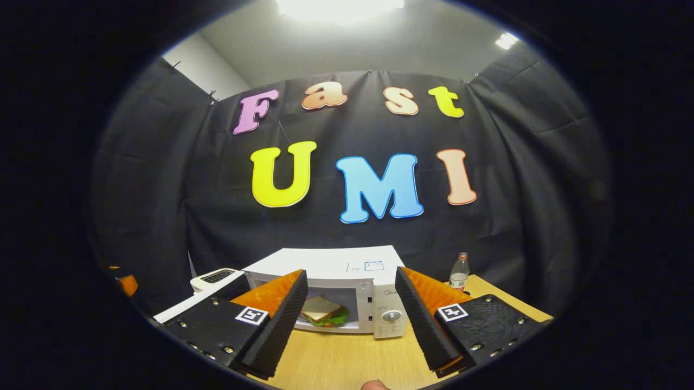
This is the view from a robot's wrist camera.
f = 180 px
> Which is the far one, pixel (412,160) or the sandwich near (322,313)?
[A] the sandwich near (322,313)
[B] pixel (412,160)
[B]
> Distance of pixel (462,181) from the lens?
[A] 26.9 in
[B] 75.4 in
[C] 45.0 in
[A]
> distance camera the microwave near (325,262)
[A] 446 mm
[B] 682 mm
[A]
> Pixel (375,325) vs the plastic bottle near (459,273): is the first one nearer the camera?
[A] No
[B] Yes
[B]
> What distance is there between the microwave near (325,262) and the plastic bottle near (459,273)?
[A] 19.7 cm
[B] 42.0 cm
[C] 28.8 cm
[B]
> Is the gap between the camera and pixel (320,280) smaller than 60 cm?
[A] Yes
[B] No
[A]
